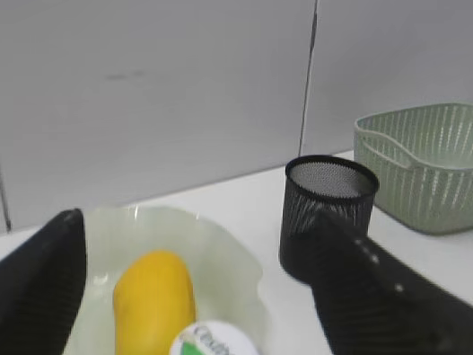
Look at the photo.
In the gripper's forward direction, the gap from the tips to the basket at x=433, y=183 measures 296 millimetres.
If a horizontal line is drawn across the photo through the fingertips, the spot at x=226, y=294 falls below it.
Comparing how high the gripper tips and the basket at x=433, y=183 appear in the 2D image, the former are lower.
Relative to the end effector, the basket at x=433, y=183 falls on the right.
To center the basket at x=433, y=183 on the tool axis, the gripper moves 243 millimetres right and 140 millimetres down.
